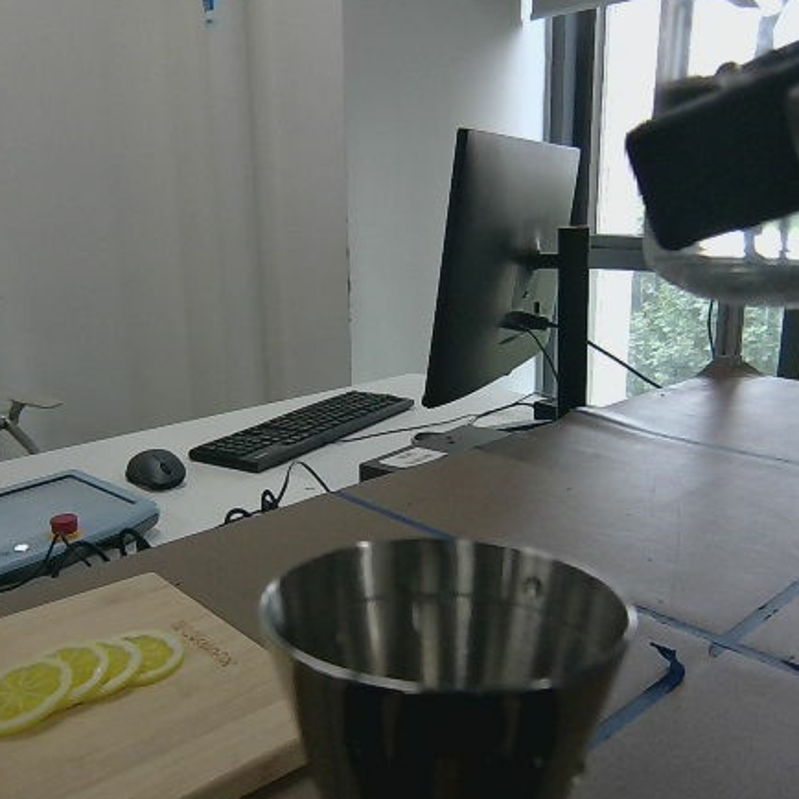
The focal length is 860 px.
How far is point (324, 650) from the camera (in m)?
0.164
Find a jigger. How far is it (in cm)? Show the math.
Location: (431, 696)
Endpoints: (293, 705), (601, 705)
Size in pixels = 601 - 293 = 308 px
Real size ~ 4.8 cm
Depth = focal length * real size / size in pixels = 860 * 4.8 / 308 = 13.4 cm
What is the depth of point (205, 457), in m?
1.282
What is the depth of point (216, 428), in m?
1.465
